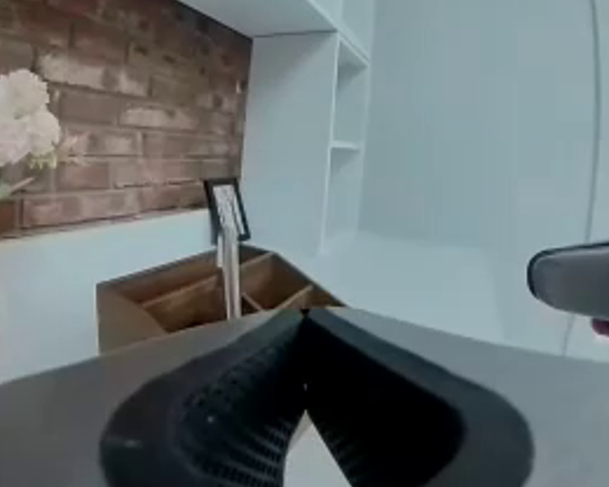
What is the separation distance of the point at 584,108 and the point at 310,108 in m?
0.985

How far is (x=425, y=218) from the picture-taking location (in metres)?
1.267

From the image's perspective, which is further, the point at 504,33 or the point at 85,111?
the point at 504,33

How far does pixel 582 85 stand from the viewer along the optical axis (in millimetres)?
950

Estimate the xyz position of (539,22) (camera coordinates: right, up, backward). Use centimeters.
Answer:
(85.3, 72.3, -94.5)

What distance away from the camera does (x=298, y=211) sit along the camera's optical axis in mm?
812

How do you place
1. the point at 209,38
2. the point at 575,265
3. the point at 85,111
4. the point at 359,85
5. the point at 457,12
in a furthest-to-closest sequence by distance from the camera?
the point at 457,12
the point at 359,85
the point at 209,38
the point at 85,111
the point at 575,265

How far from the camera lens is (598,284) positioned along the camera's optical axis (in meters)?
0.137

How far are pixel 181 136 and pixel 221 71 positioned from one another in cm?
21.4

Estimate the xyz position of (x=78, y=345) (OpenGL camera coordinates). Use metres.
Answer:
(-0.344, -0.175, -0.511)

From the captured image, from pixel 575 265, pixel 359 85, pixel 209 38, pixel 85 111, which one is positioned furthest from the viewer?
pixel 359 85

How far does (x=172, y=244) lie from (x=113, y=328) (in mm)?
435

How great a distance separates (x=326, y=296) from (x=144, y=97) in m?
0.535

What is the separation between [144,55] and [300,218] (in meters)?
0.490

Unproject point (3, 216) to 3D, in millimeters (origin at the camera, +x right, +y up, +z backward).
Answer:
(-456, 13, -448)

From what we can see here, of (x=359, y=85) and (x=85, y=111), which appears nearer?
(x=85, y=111)

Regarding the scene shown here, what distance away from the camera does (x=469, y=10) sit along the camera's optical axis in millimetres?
1022

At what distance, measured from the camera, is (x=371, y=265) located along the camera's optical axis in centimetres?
78.8

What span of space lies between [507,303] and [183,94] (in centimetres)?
124.9

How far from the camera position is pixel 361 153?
0.997m

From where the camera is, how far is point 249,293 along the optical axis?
0.390 m

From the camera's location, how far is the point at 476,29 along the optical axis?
3.391ft

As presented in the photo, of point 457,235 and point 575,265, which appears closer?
point 575,265
